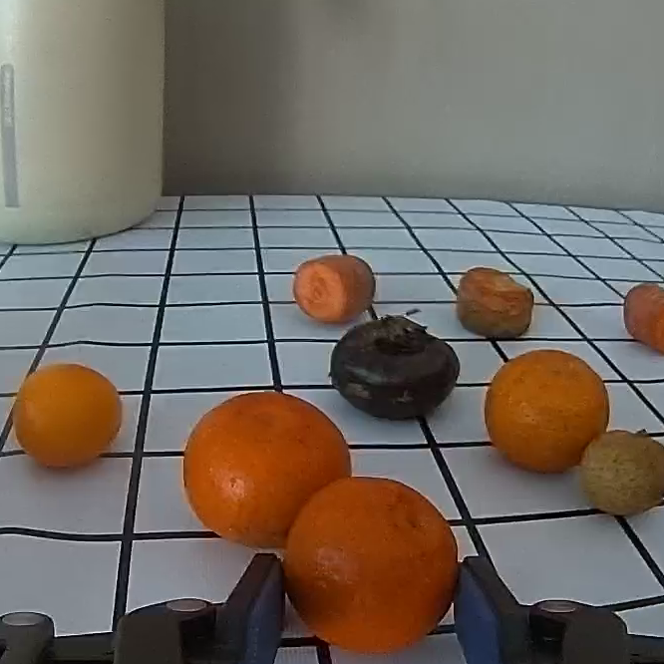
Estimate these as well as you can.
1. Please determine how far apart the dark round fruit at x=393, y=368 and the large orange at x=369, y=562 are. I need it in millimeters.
I'd say 119 mm.
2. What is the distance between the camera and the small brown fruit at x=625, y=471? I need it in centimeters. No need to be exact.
That's 21 cm.
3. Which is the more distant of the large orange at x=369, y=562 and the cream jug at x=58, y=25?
Probably the cream jug.
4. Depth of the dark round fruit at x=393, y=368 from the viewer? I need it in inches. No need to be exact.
It's about 10 in away.
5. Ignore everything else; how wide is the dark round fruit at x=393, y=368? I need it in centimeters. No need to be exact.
Looks like 4 cm.
